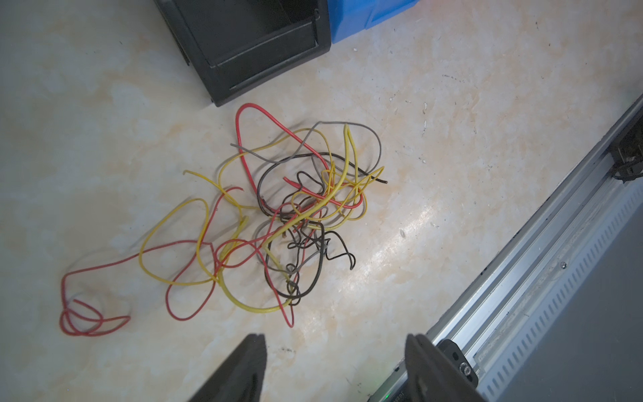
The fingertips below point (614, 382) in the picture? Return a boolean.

false

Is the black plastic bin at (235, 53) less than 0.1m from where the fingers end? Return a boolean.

false

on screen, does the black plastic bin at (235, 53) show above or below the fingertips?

above

